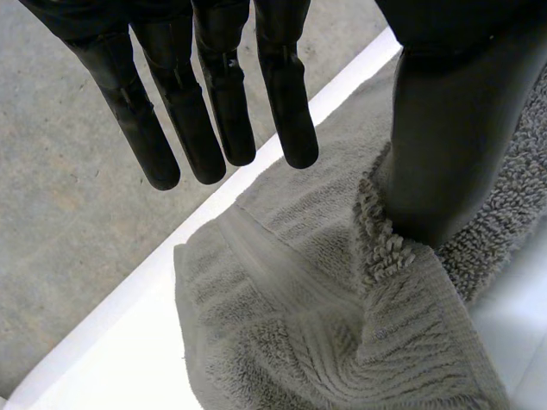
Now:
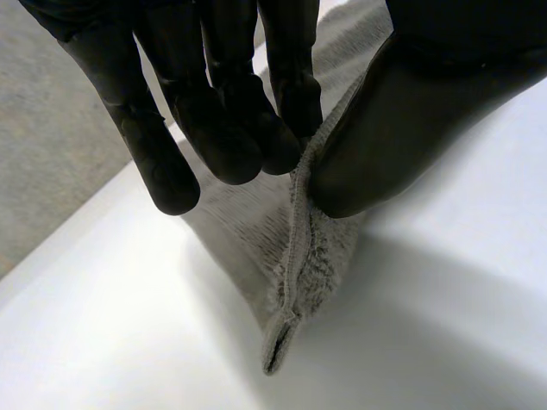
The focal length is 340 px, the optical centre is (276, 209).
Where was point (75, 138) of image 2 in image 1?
[120, 211]
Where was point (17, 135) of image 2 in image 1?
[68, 212]
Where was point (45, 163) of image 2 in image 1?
[91, 237]
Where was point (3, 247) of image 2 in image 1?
[46, 325]
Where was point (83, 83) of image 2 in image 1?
[130, 159]
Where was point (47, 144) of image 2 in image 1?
[94, 219]
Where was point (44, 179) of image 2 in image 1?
[89, 254]
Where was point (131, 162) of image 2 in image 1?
[173, 232]
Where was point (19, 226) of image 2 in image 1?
[63, 303]
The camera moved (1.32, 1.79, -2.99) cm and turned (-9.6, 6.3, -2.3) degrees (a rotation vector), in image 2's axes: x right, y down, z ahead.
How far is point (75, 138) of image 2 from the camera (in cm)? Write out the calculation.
Same point in image 1: (120, 211)
Lens distortion: small
Without the rotation = (120, 211) rotated by (9.6, -6.3, 2.3) degrees = (70, 144)
Parallax in y = 144 - 138 = 6 px, too small to triangulate
Depth ≈ 53.9 cm
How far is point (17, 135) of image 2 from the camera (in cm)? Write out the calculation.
Same point in image 1: (68, 212)
Lens distortion: small
Without the rotation = (68, 212) rotated by (9.6, -6.3, 2.3) degrees = (10, 142)
Parallax in x = 10 - 17 = -7 px, too small to triangulate
Depth ≈ 49.9 cm
